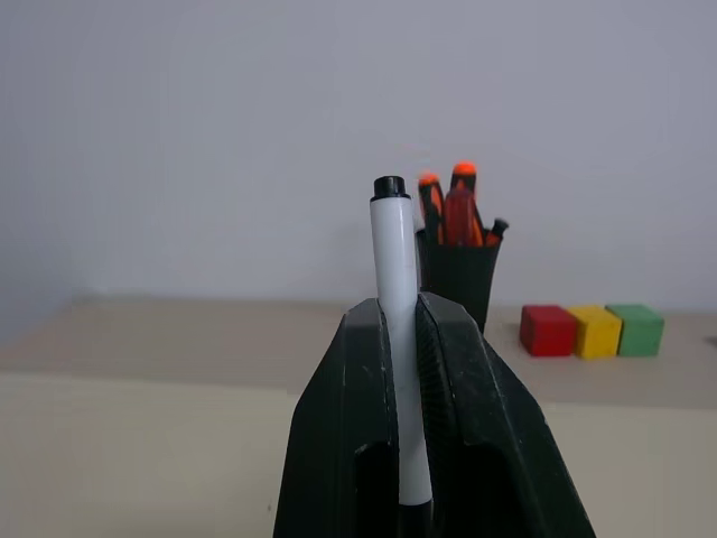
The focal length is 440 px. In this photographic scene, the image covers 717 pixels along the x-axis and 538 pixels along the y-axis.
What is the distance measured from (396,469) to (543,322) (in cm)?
40.6

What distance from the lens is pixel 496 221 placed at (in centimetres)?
42.1

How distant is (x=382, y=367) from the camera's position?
70 mm

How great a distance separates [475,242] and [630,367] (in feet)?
0.622

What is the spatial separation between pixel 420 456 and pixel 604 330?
0.403m

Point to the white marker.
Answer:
(393, 325)

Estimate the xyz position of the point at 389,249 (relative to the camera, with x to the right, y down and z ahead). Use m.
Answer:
(0.006, -0.005, 0.097)

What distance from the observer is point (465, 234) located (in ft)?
1.295

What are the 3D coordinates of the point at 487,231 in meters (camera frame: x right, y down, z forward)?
(0.123, -0.038, 0.427)

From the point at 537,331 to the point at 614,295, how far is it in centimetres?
16.7

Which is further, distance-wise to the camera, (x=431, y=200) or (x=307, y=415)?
(x=431, y=200)

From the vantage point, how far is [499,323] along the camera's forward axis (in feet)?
1.644

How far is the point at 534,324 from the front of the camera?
431 millimetres

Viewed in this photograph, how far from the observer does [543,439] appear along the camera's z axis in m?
0.060

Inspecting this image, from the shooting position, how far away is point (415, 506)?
90 millimetres

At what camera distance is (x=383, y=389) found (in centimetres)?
6.6
